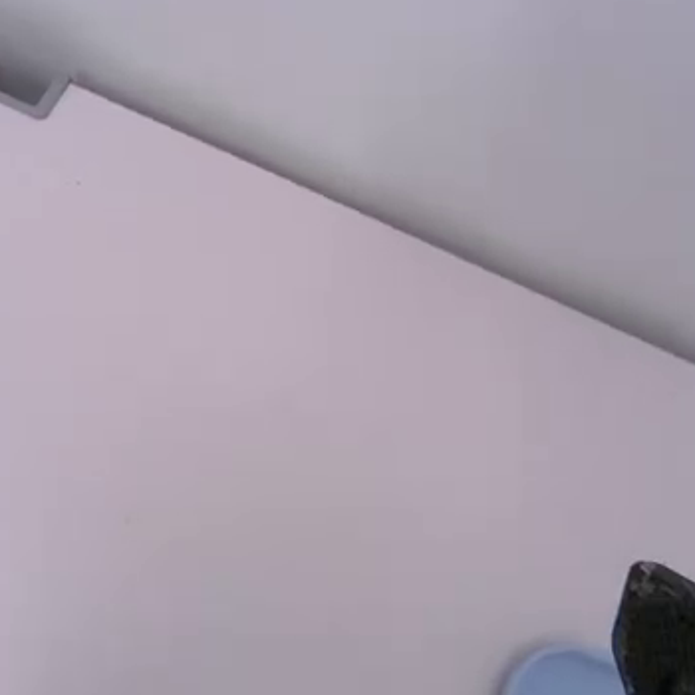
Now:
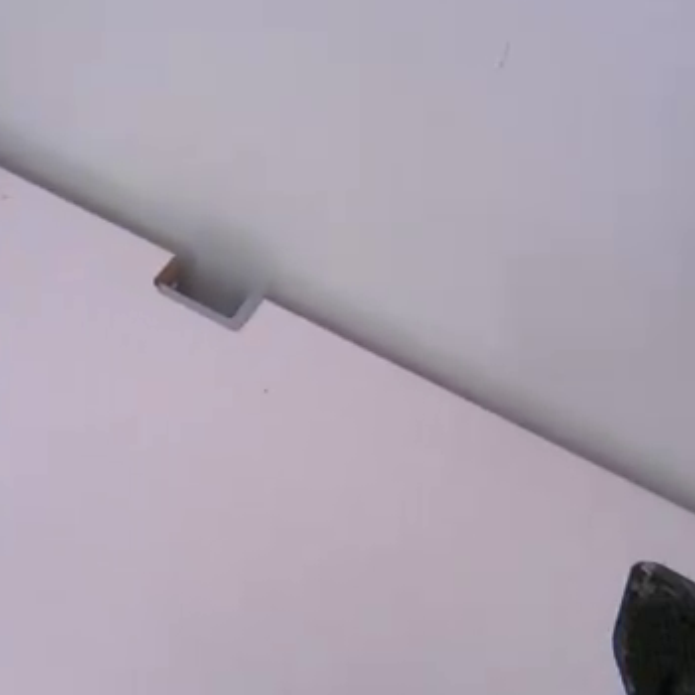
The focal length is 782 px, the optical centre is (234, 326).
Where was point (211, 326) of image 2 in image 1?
[14, 118]
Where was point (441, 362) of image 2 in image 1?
[267, 145]
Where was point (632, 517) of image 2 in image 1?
[453, 287]
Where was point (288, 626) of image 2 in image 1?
[118, 420]
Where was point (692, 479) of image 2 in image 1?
[508, 247]
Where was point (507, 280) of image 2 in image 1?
[328, 45]
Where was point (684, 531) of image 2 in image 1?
[500, 296]
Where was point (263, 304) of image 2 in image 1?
[70, 89]
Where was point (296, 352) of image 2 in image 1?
[112, 141]
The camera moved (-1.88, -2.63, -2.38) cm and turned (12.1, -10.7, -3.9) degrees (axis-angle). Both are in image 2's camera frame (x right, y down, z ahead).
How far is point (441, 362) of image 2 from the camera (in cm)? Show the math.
In image 1: (267, 145)
Lens distortion: small
With the camera's turn undone = (267, 145) rotated by (-12.1, 10.7, 3.9) degrees = (421, 319)
Disparity in y = 319 - 362 = -43 px
Pixels from centre = 319 - 326 = -7 px
Depth = (focal length * move down - pixels from centre * move ahead) / disparity = (782 * (-2.63) - (-7) * (-2.38)) / (-43) = (-2056.66 - 16.66) / (-43) = -2073.32 / (-43) = 48.2 cm
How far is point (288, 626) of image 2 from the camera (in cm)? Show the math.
In image 1: (118, 420)
Lens distortion: small
With the camera's turn undone = (118, 420) rotated by (-12.1, 10.7, 3.9) degrees = (251, 589)
Disparity in x = 251 - 288 = -37 px
Pixels from centre = 251 - 234 = 17 px
Depth = (focal length * move right - pixels from centre * move ahead) / disparity = (782 * (-1.88) - 17 * (-2.38)) / (-37) = (-1470.16 - (-40.46)) / (-37) = -1429.7 / (-37) = 38.6 cm
